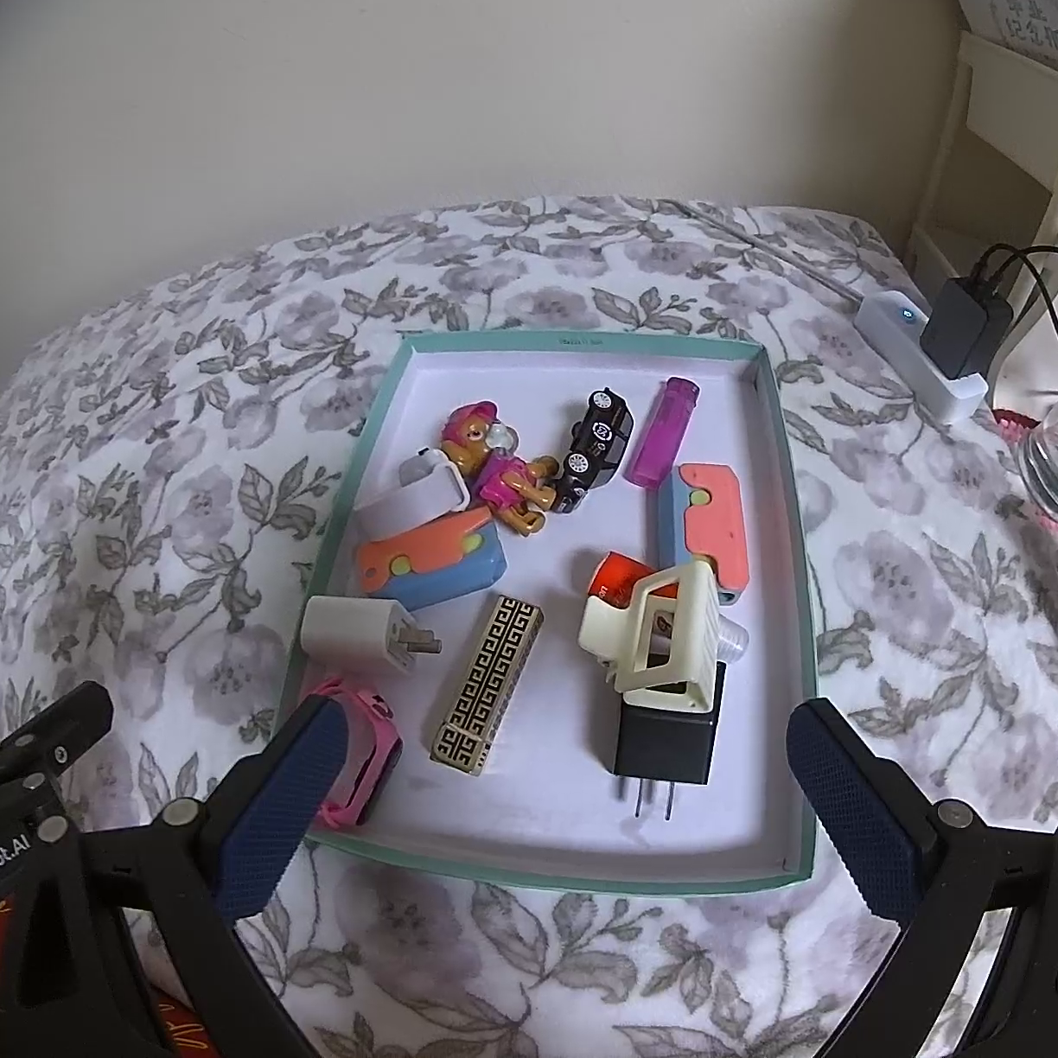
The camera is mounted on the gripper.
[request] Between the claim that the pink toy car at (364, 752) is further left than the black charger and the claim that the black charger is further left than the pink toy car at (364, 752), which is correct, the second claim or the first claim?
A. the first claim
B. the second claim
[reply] A. the first claim
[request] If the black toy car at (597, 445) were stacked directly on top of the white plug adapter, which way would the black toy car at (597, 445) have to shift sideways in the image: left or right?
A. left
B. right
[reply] A. left
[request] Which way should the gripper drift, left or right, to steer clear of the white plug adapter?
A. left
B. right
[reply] B. right
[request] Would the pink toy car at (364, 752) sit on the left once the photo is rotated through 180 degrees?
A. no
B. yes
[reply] A. no
